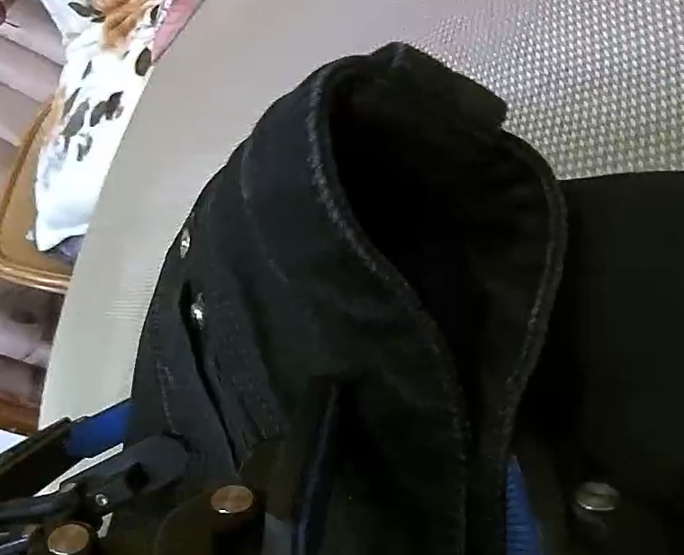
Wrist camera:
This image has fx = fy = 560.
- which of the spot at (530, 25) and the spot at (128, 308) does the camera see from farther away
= spot at (128, 308)
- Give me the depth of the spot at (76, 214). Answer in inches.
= 33.7
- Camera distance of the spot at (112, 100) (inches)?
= 30.6
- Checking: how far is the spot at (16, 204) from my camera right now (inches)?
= 39.1
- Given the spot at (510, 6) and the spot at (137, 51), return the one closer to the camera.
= spot at (510, 6)
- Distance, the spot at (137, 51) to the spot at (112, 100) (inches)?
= 3.3
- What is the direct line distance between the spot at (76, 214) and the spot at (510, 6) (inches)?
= 33.3
